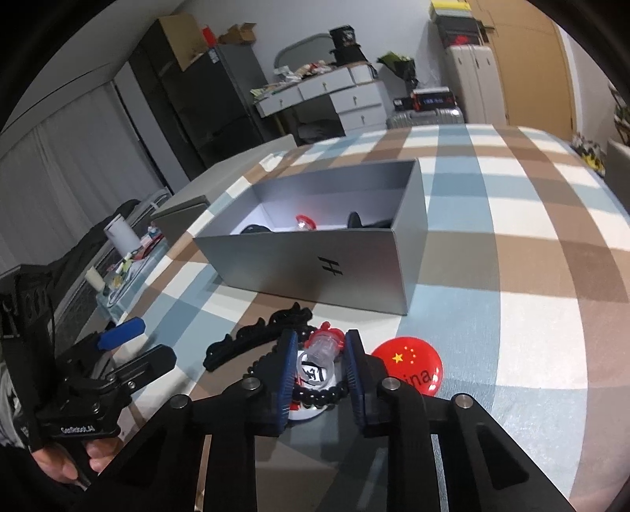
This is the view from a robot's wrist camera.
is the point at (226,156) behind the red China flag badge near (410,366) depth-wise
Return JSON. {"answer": true}
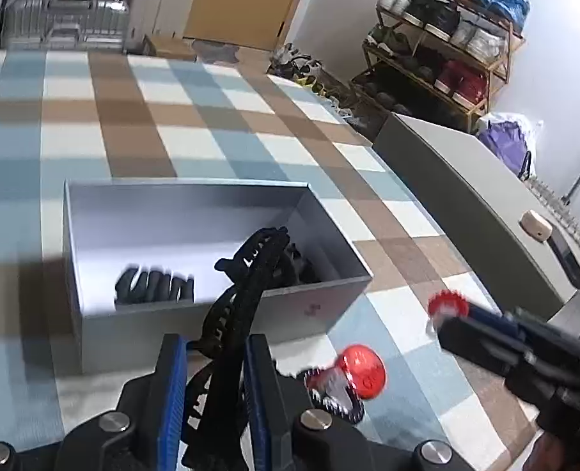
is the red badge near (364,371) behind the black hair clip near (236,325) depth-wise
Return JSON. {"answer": true}
